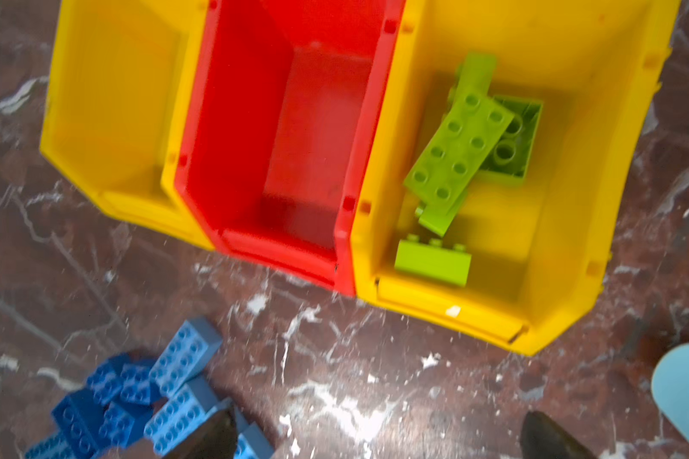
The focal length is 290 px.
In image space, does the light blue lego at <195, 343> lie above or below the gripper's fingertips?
Above.
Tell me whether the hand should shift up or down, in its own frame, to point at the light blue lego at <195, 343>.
down
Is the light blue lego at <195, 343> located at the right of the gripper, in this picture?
Nope.
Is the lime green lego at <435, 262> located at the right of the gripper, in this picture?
Yep.
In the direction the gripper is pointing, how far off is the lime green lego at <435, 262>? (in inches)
4.2
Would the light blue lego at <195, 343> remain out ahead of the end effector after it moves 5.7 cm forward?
Yep.
